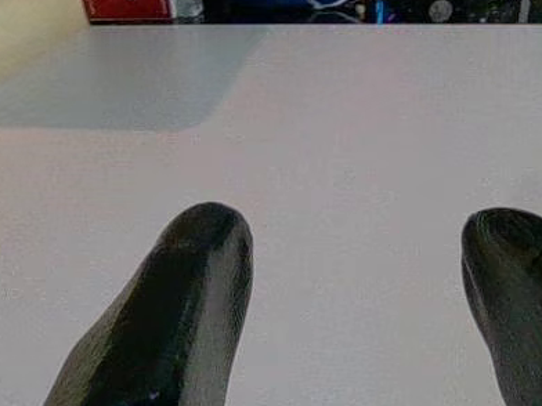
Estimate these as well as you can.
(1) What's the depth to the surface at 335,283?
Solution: Close to 0.320 m.
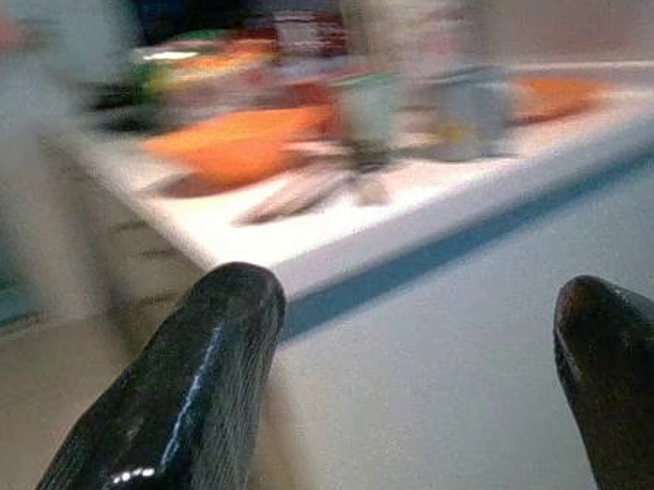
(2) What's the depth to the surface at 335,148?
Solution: Close to 0.764 m.
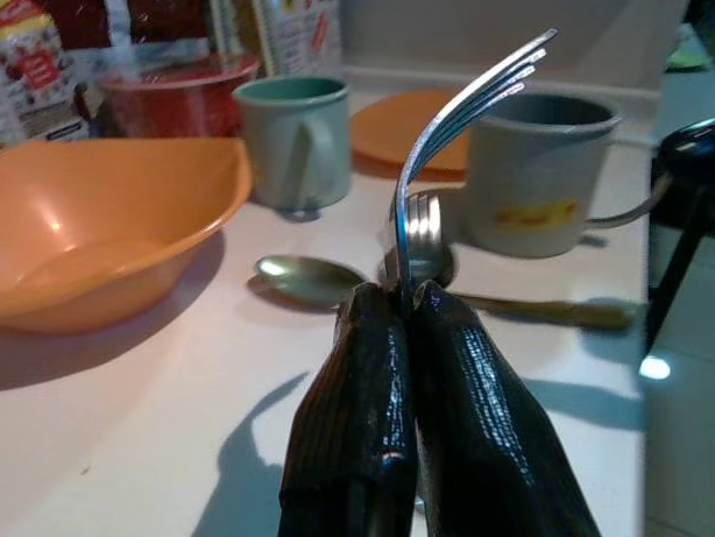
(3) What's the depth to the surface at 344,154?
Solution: Close to 0.340 m.
